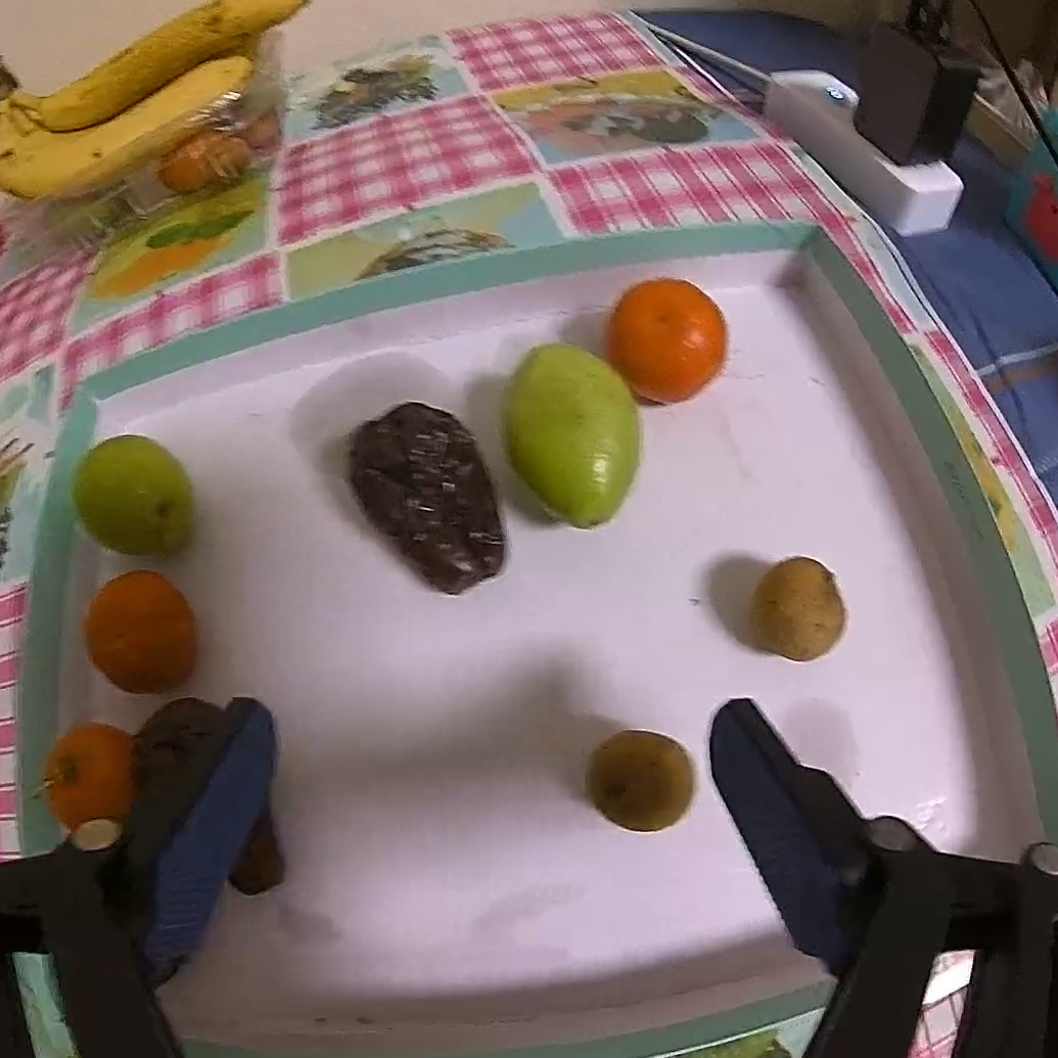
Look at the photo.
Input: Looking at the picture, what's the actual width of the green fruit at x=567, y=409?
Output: 1.6 inches.
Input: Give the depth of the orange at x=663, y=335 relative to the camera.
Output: 6.8 inches.
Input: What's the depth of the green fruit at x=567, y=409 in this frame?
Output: 6.2 inches.
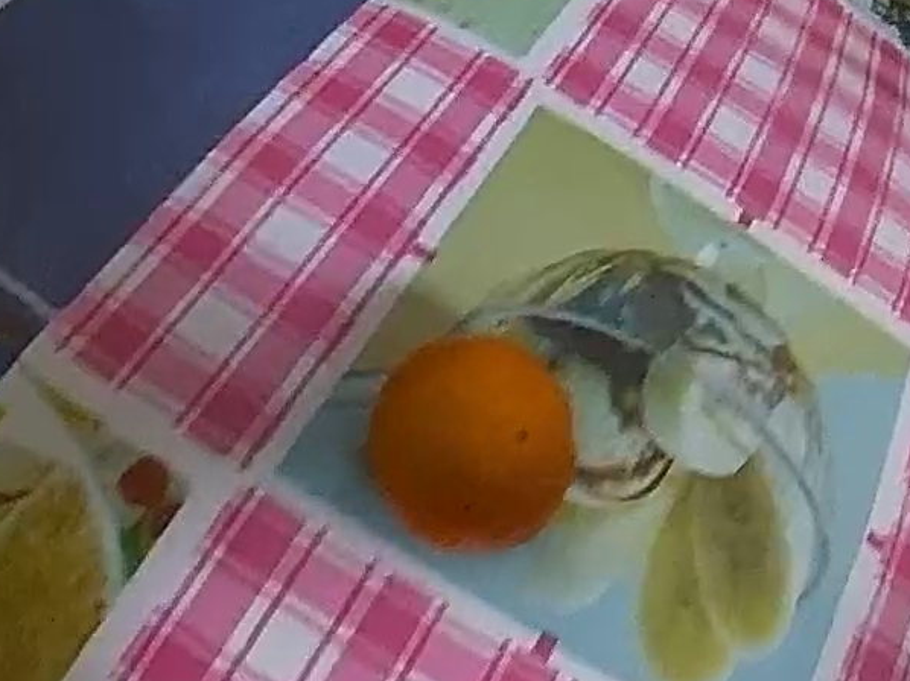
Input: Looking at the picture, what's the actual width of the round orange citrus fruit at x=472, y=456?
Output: 1.3 inches.
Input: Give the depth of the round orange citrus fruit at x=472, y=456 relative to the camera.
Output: 5.8 inches.
